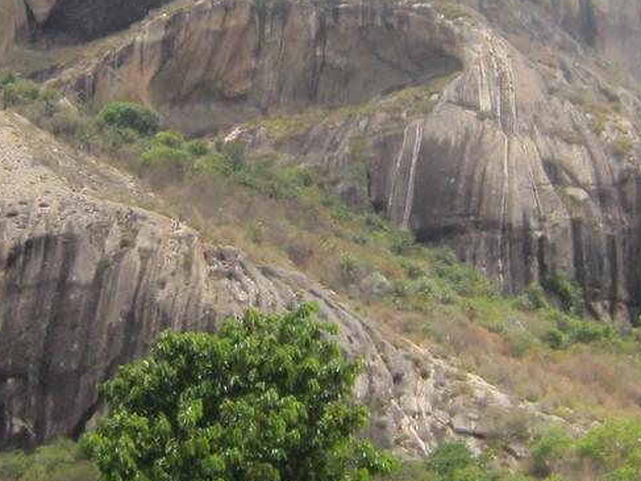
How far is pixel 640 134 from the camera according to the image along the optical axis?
62418 mm

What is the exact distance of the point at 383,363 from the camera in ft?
118

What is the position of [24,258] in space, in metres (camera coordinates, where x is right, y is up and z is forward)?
(-7.71, -0.46, 34.29)

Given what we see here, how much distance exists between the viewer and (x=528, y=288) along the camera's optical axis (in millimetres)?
53065

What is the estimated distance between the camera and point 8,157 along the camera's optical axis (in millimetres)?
38932

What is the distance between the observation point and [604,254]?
55.9 meters

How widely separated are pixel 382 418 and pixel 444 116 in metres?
24.7

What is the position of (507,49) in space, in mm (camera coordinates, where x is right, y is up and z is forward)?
(8574, 8808, 61572)

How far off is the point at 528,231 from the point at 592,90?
1458 centimetres

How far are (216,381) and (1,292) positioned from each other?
73.5 ft

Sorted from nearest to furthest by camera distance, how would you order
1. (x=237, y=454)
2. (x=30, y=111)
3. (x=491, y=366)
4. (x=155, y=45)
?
(x=237, y=454) → (x=491, y=366) → (x=30, y=111) → (x=155, y=45)

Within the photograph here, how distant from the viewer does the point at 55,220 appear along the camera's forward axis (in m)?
35.2

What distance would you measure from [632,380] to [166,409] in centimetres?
3333

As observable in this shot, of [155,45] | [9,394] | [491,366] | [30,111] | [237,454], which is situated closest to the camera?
[237,454]

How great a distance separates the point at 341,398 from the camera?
12911 millimetres

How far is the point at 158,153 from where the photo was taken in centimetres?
4882

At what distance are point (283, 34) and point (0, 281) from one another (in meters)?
29.8

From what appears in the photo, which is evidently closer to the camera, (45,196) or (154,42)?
(45,196)

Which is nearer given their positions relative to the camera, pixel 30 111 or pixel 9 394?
pixel 9 394

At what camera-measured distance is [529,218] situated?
5470 cm

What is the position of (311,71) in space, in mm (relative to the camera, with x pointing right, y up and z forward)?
(-432, 7778, 61131)

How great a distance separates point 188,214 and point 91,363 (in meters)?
9.52

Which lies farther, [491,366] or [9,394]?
[491,366]
